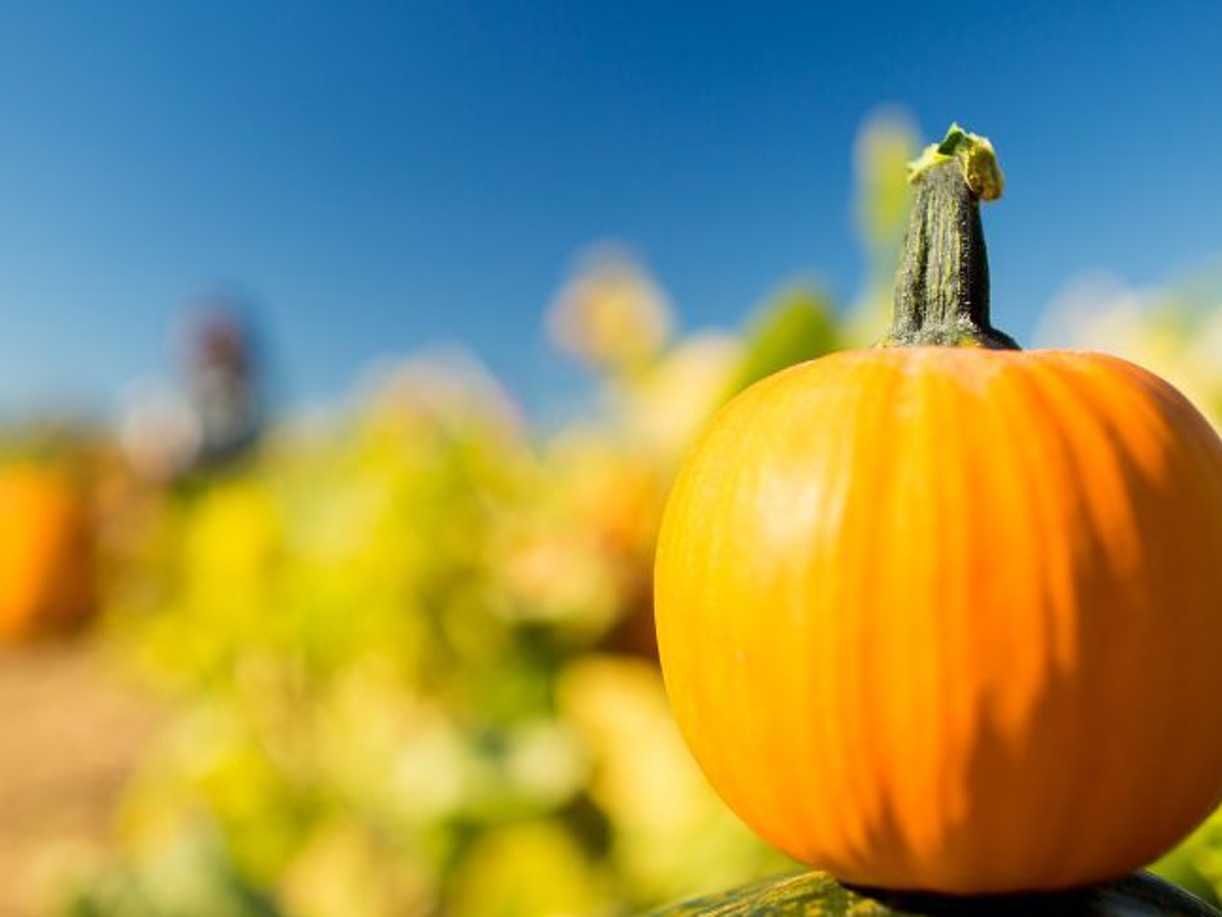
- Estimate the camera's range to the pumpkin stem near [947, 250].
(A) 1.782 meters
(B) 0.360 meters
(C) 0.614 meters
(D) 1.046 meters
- (B)
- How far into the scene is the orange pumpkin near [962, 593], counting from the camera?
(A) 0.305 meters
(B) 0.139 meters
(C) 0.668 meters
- (A)
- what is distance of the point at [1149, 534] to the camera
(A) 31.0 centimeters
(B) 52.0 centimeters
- (A)
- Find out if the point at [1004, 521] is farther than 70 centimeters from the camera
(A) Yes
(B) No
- (B)
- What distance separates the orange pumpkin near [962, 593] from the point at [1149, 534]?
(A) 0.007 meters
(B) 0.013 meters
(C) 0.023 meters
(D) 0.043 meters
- (D)
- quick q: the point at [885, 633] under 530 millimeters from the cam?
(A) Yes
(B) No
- (A)
